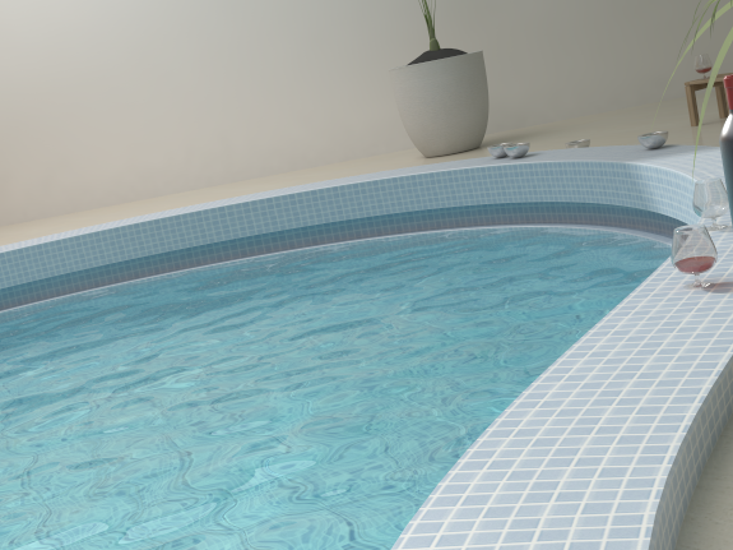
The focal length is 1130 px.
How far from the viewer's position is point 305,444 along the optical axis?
3103mm

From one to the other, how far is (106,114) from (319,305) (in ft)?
15.2

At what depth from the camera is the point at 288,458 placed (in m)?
3.02

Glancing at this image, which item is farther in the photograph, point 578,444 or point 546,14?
point 546,14

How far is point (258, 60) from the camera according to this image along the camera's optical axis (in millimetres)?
8717

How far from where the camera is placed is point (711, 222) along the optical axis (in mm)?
3232

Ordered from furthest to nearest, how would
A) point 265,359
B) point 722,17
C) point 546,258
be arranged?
1. point 722,17
2. point 546,258
3. point 265,359

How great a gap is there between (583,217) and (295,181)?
2.91m

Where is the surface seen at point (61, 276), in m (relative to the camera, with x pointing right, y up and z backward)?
(-1.77, 0.00, -6.63)

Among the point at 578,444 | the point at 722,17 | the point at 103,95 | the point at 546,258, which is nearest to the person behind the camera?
the point at 578,444

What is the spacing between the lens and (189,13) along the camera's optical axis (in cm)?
869

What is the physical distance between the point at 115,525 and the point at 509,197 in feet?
11.2

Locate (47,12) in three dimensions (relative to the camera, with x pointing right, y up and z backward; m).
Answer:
(-2.49, 2.05, -8.79)

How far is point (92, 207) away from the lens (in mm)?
9082

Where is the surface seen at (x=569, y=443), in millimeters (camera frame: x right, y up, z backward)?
(317, -262, -1775)

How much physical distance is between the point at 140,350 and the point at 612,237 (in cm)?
212

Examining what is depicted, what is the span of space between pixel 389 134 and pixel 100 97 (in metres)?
2.30

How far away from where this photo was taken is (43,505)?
3.05 meters

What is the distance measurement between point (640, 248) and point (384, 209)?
191cm

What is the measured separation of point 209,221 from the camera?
258 inches

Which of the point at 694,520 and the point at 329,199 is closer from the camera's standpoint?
the point at 694,520

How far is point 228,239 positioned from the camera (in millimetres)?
6562

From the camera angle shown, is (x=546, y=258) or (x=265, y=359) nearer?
(x=265, y=359)
